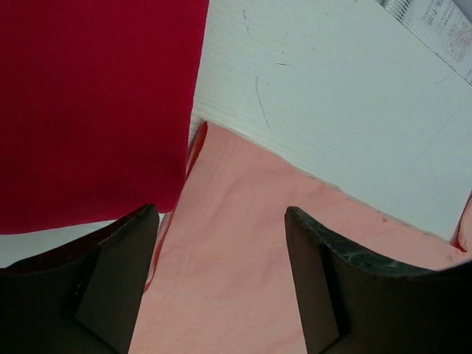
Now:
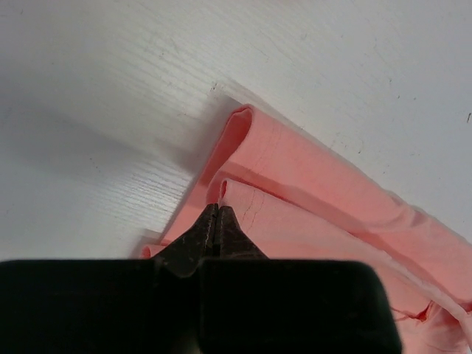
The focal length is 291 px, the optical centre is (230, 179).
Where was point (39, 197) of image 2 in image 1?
out of view
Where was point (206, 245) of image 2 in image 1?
on the gripper
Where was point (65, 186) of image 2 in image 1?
out of view
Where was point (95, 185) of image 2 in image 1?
out of view
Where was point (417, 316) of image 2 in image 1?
out of view
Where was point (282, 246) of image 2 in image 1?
out of view
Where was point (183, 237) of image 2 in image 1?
on the gripper
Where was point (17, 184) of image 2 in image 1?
out of view
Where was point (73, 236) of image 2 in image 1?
out of view
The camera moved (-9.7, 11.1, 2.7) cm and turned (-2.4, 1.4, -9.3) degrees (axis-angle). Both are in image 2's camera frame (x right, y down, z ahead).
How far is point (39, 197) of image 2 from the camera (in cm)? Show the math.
In image 1: out of view, so can't triangulate
Depth by eye ≈ 16.2 cm
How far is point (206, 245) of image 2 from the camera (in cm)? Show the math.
In image 1: it moves with the camera, so can't triangulate
Depth by eye ≈ 9.2 cm
